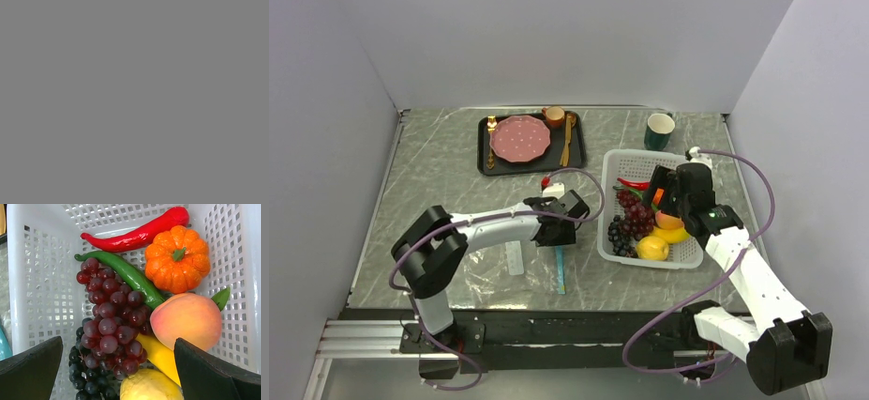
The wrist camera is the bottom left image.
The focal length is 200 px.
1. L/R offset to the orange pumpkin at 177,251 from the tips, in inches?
About 2.5 inches right.
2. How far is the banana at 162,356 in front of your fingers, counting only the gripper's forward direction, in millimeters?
Around 39 millimeters forward.
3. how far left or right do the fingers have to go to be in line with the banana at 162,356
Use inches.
Just about 2.1 inches right.
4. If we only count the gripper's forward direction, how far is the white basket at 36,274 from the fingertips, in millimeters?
Close to 123 millimeters.
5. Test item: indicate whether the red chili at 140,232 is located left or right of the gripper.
Confirmed: right.
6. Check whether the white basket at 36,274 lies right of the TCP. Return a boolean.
False
